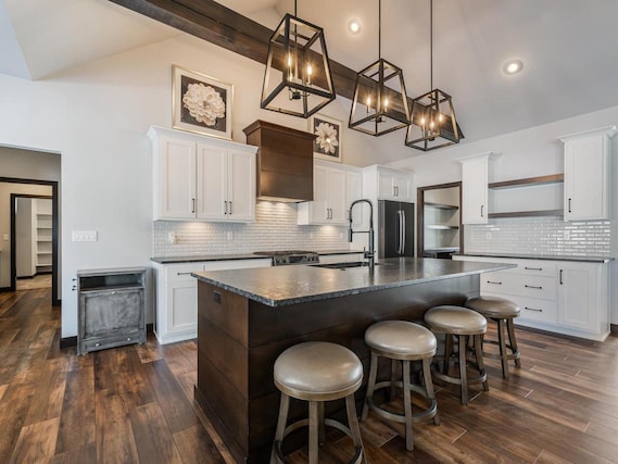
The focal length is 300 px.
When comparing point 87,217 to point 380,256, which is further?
point 380,256

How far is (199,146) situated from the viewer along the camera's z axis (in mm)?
3788

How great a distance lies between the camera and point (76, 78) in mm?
3408

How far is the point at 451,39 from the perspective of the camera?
12.8 feet

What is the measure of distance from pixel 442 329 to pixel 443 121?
6.42 ft

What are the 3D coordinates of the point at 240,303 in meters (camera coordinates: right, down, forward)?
(-0.36, 0.38, 1.61)

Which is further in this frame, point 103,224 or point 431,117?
point 103,224

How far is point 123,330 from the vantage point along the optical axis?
10.8 ft

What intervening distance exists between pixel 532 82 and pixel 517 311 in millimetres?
3088

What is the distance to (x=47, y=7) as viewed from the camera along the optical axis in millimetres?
2476

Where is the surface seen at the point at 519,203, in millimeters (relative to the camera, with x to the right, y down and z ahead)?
(3121, -419, 4448)

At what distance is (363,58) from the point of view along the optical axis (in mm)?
4703

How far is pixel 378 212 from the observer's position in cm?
526

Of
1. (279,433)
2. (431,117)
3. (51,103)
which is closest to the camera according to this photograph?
(279,433)

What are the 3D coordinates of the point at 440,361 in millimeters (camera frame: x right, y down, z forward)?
(1139, 1119, 2609)

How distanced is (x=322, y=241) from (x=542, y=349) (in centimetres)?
340

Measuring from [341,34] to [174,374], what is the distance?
4.87 m

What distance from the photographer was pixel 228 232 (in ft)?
14.5

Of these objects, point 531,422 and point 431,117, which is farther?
point 431,117

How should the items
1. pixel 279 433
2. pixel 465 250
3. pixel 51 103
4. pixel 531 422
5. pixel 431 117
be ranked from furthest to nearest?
pixel 465 250 > pixel 51 103 > pixel 431 117 > pixel 531 422 > pixel 279 433

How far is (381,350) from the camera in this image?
1.73 meters

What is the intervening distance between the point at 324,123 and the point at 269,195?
2102mm

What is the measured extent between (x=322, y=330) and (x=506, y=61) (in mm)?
4158
